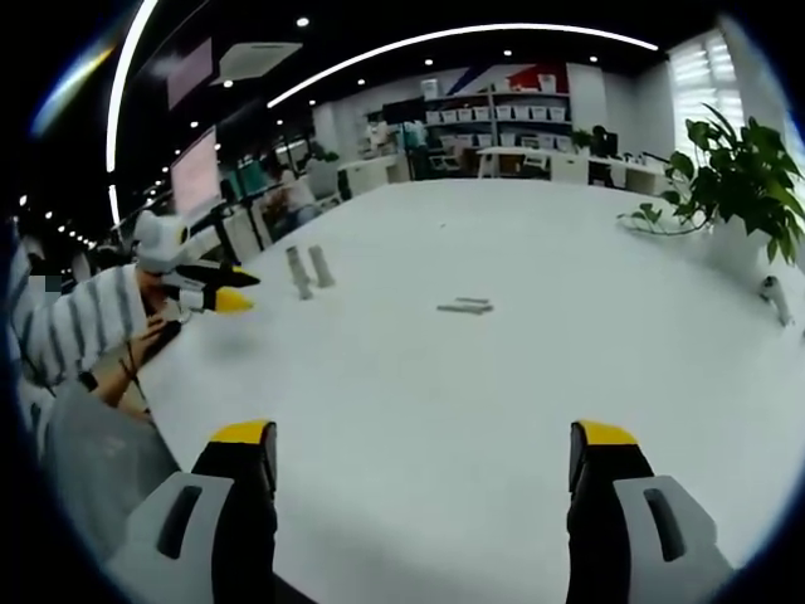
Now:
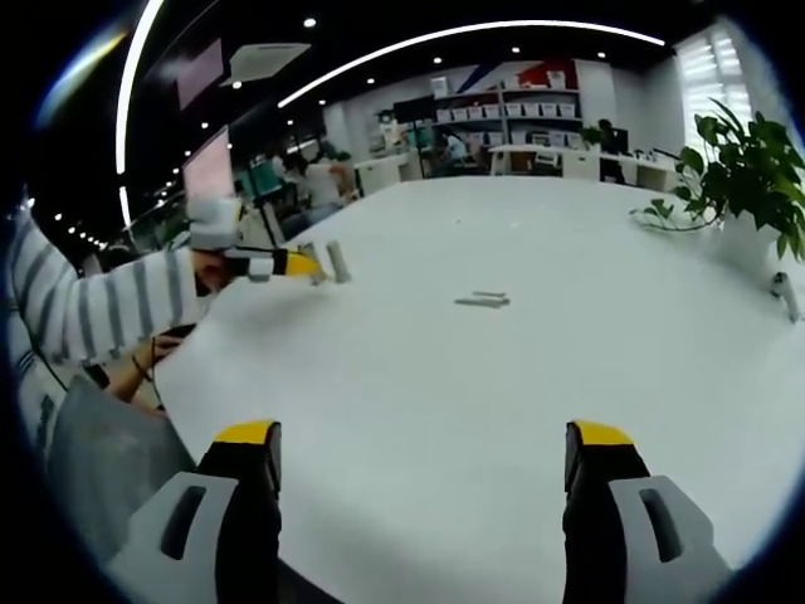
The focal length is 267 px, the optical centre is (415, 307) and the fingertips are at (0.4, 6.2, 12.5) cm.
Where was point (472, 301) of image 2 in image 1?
[455, 308]
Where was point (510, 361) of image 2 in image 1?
[494, 368]
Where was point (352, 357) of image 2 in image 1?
[335, 363]
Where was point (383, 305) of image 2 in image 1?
[366, 310]
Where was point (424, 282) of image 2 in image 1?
[408, 287]
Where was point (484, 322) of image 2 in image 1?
[470, 328]
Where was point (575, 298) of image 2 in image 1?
[561, 304]
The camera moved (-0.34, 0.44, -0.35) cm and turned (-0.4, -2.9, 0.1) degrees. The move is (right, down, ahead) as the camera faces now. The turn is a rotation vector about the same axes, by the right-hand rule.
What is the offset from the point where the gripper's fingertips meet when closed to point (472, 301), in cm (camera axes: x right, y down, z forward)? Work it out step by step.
Match in image 1: (455, 308)
Lens distortion: small
Without the rotation = (455, 308) rotated by (0.4, 2.9, -0.1) degrees = (469, 306)
Disparity in y = 306 - 301 = 5 px, too small to triangulate
Depth by eye: about 30.3 cm
Right of the camera = (x - centre x) * depth / focal length = (472 - 415) * 30.3 / 267 = 6.5 cm
Down from the camera = (y - centre y) * depth / focal length = (301 - 307) * 30.3 / 267 = -0.7 cm
Offset = (right, down, depth) - fingertips = (6.5, -0.7, 30.3) - (0.4, 6.2, 12.5) = (6.1, -6.9, 17.8) cm
Between the fingers? no
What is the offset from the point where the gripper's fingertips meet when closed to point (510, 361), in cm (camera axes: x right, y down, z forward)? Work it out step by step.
Match in image 1: (494, 368)
Lens distortion: small
Without the rotation = (494, 368) rotated by (0.4, 2.9, -0.1) degrees = (509, 367)
Disparity in y = 367 - 361 = 6 px, too small to triangulate
Depth by eye: about 22.1 cm
Right of the camera: about 8.3 cm
Down from the camera: about 4.8 cm
Offset = (right, down, depth) - fingertips = (8.3, 4.8, 22.1) - (0.4, 6.2, 12.5) = (7.9, -1.4, 9.6) cm
Between the fingers? no
